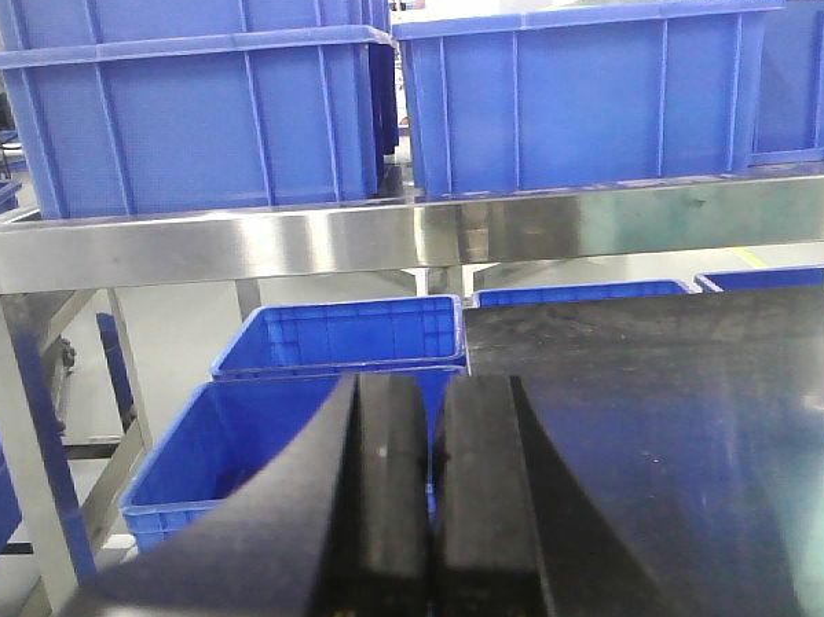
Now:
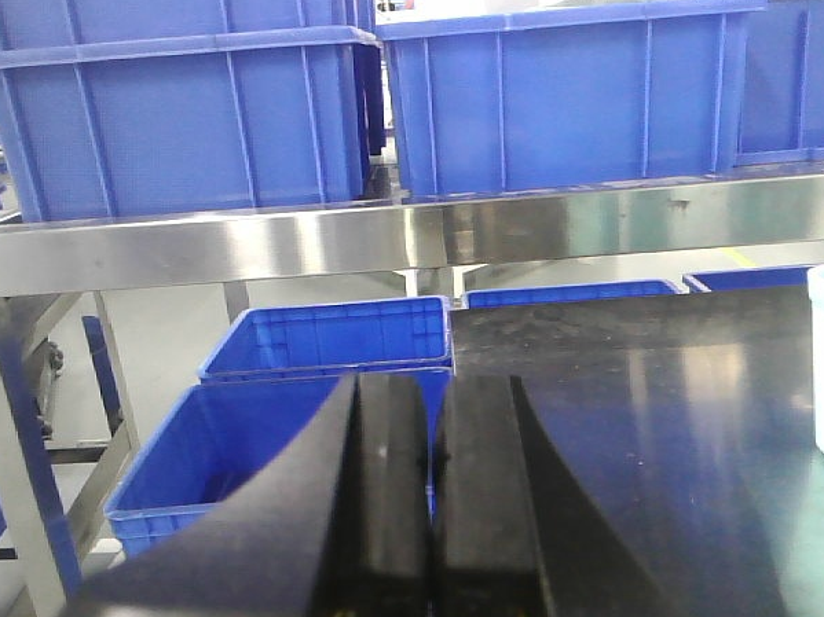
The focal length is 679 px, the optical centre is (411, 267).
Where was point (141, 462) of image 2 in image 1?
[154, 458]
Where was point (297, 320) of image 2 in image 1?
[309, 318]
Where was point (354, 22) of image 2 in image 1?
[369, 22]
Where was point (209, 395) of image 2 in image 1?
[221, 392]
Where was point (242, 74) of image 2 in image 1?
[259, 74]
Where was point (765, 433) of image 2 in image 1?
[782, 432]
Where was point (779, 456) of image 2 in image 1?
[796, 456]
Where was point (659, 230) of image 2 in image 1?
[673, 229]
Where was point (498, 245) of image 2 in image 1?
[510, 244]
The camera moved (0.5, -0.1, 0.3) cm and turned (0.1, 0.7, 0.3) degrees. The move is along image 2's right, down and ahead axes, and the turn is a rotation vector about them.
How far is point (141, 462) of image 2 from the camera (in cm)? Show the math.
Match in image 1: (154, 458)
Lens distortion: small
With the camera's turn undone = (154, 458) rotated by (-0.1, -0.7, -0.3) degrees = (145, 462)
Parallax in x = 145 - 141 = 4 px, too small to triangulate
Estimated depth ≈ 84.2 cm
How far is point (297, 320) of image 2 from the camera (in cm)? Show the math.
Match in image 1: (309, 318)
Lens distortion: small
With the camera's turn undone = (309, 318) rotated by (-0.1, -0.7, -0.3) degrees = (301, 320)
Parallax in x = 301 - 297 = 4 px, too small to triangulate
Estimated depth ≈ 136.9 cm
